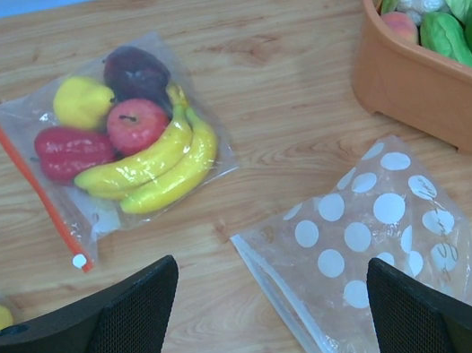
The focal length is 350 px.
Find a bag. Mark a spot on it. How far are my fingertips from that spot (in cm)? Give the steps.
Where the fingertips would meet: at (271, 265), depth ≈ 14.9 cm
Bag: at (118, 139), depth ≈ 43.2 cm
Ahead = object depth - fingertip depth = 43.2 - 14.9 = 28.3 cm
Right of the fingertips ≈ -19.3 cm
Down from the fingertips ≈ -11.8 cm
Straight-line distance = sqrt(ahead^2 + right^2 + down^2) = sqrt(28.3^2 + (-19.3)^2 + (-11.8)^2) = 36.2 cm
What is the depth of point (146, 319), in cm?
11.2
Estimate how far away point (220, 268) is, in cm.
45.6
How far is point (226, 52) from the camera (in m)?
0.532
